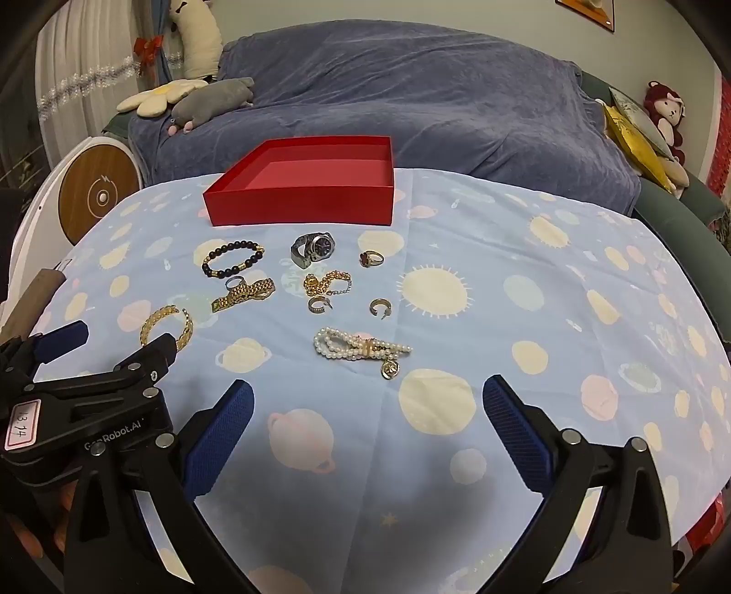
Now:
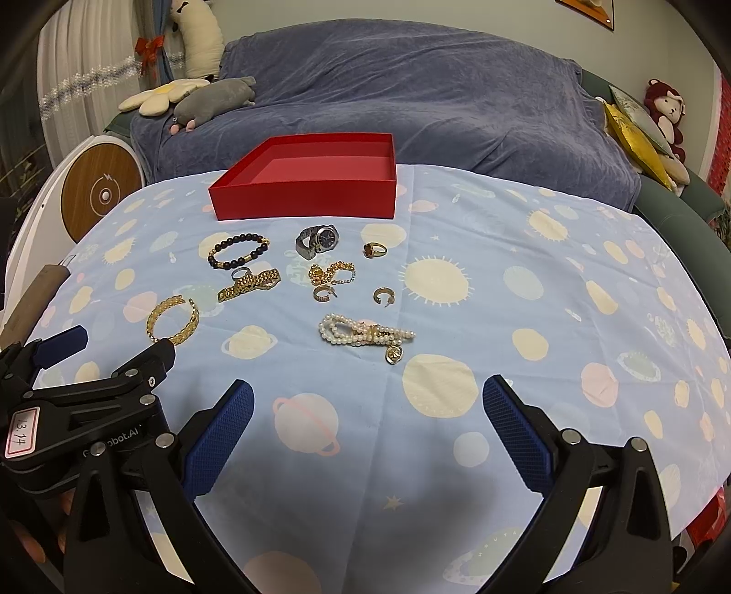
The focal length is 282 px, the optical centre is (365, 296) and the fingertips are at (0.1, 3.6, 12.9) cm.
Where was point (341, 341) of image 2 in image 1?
[336, 355]
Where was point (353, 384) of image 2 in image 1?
[349, 400]
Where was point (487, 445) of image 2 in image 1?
[484, 462]
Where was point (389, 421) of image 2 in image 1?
[385, 438]
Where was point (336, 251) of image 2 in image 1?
[331, 259]
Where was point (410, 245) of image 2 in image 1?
[409, 253]
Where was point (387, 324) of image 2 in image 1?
[383, 337]
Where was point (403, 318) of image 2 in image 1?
[400, 331]
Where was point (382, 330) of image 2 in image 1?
[378, 344]
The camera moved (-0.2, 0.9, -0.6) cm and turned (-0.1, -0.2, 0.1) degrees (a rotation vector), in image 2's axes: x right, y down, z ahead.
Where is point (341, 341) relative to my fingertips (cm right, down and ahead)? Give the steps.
Match in image 1: (336, 355)
Lens distortion: small
Corrected for the turn = (336, 355) rotated by (0.1, 0.2, -0.1) degrees = (337, 355)
Shift in y = 355 - 341 = 14 px
Pixels from centre = 355 - 296 = 59 px
Depth = (focal length * move down - pixels from centre * move ahead) / shift = (282 * 0.9 - 59 * (-0.6)) / 14 = (253.8 - (-35.4)) / 14 = 289.2 / 14 = 20.7 cm
Right of the camera = (x - centre x) * depth / focal length = (341 - 365) * 20.7 / 282 = -1.8 cm
Down from the camera = (y - centre y) * depth / focal length = (341 - 296) * 20.7 / 282 = 3.3 cm
Offset = (right, down, depth) - fingertips = (-1.8, 3.3, 20.7) - (0.1, 3.6, 12.9) = (-1.9, -0.3, 7.8) cm
Between the fingers? no
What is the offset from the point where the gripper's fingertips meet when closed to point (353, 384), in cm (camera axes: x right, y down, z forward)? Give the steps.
Match in image 1: (349, 400)
Lens distortion: too large to triangulate
Estimated depth ~ 18.5 cm
Right of the camera = (x - centre x) * depth / focal length = (353 - 365) * 18.5 / 282 = -0.8 cm
Down from the camera = (y - centre y) * depth / focal length = (384 - 296) * 18.5 / 282 = 5.8 cm
Offset = (right, down, depth) - fingertips = (-0.8, 5.8, 18.5) - (0.1, 3.6, 12.9) = (-0.9, 2.2, 5.6) cm
Between the fingers? no
